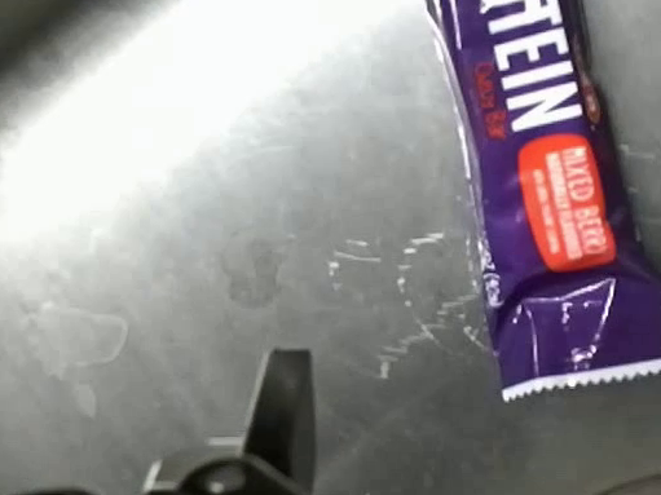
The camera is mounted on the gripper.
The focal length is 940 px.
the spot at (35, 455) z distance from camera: 31 cm
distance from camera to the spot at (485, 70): 24 cm
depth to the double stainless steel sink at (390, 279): Not visible
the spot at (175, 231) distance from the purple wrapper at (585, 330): 12 cm
